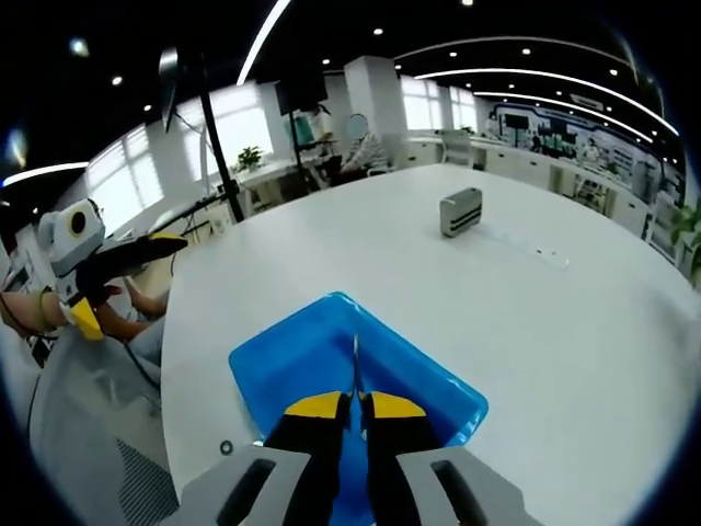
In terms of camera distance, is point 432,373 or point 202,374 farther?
point 202,374

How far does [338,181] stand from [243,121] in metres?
2.690

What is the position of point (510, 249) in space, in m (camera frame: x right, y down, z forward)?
(0.267, -0.053, 0.325)

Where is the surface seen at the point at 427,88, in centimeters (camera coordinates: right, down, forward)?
(176.4, -456.2, 386.8)

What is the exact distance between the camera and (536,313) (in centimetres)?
21.2

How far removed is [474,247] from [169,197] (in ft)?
14.290

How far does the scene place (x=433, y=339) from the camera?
22.0 cm

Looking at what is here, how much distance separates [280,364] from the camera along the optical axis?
0.203m

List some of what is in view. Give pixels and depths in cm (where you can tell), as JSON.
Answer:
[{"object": "tweezers", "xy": [357, 375]}, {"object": "blue container", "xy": [286, 362], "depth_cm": 20.6}]

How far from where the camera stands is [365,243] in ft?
1.306

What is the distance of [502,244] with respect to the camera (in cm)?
33.8

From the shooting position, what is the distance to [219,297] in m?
0.334

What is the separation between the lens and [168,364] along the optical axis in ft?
0.742

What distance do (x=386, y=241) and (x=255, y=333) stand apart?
0.259m

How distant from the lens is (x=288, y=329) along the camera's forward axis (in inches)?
7.79

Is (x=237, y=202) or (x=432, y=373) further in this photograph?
(x=237, y=202)

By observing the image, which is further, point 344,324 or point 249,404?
point 344,324

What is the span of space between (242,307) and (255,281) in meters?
0.063
